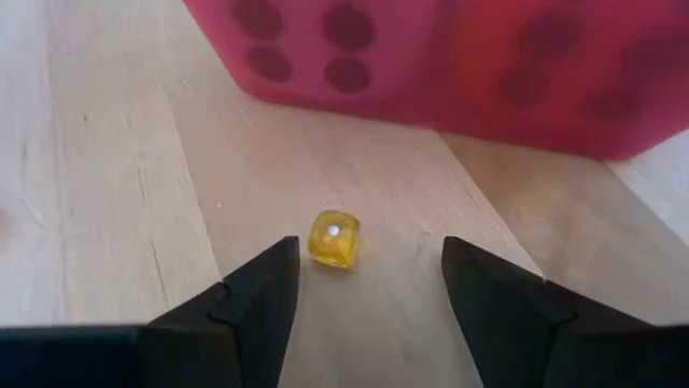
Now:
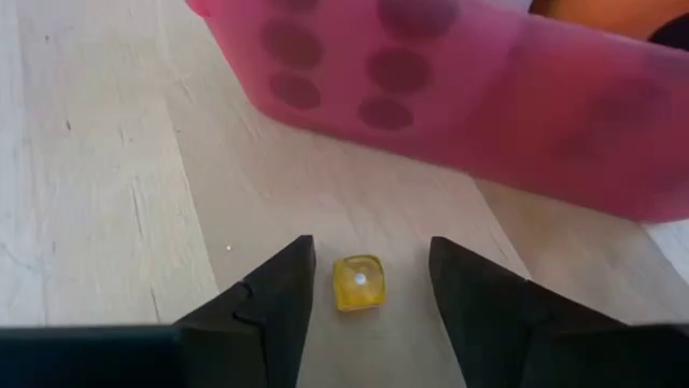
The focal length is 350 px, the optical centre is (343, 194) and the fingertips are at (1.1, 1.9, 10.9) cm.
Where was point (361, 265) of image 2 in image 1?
[335, 219]
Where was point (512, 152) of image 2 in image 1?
[465, 101]
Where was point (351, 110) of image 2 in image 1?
[319, 75]
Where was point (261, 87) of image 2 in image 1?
[240, 65]
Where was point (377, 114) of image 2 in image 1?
[341, 76]
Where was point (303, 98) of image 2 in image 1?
[276, 70]
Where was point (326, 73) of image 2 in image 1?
[290, 40]
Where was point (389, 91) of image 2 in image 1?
[345, 49]
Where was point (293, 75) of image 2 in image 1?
[264, 48]
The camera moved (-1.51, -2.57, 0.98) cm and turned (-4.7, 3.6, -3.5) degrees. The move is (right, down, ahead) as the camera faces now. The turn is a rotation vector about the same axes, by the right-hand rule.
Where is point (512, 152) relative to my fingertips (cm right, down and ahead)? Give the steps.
Same point in image 1: (465, 101)
Lens distortion: small
Without the rotation = (465, 101) rotated by (4.7, -3.6, 3.5) degrees = (450, 79)
Disparity in y = 79 - 152 = -73 px
Pixels from centre = 79 - 194 = -115 px
Depth = (focal length · move down - pixels from centre · move ahead) / disparity = (350 · (-2.57) - (-115) · 0.98) / (-73) = (-899.5 - (-112.7)) / (-73) = -786.8 / (-73) = 10.8 cm
Right of the camera = (x - centre x) · depth / focal length = (512 - 343) · 10.8 / 350 = 5.2 cm
Down from the camera = (y - centre y) · depth / focal length = (152 - 194) · 10.8 / 350 = -1.3 cm
From the fingertips = (right, down, depth) - fingertips = (5.2, -1.3, 10.8) - (1.1, 1.9, 10.9) = (4.1, -3.2, -0.1) cm
Between the fingers? no
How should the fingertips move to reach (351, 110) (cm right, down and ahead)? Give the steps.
Same point in image 1: (319, 75)
Lens distortion: small
Without the rotation = (319, 75) rotated by (4.7, -3.6, 3.5) degrees = (304, 39)
Disparity in y = 39 - 110 = -71 px
Pixels from centre = 39 - 194 = -155 px
Depth = (focal length · move down - pixels from centre · move ahead) / disparity = (350 · (-2.57) - (-155) · 0.98) / (-71) = (-899.5 - (-151.9)) / (-71) = -747.6 / (-71) = 10.5 cm
Right of the camera = (x - centre x) · depth / focal length = (351 - 343) · 10.5 / 350 = 0.2 cm
Down from the camera = (y - centre y) · depth / focal length = (110 - 194) · 10.5 / 350 = -2.5 cm
From the fingertips = (right, down, depth) - fingertips = (0.2, -2.5, 10.5) - (1.1, 1.9, 10.9) = (-0.9, -4.4, -0.4) cm
Between the fingers? no
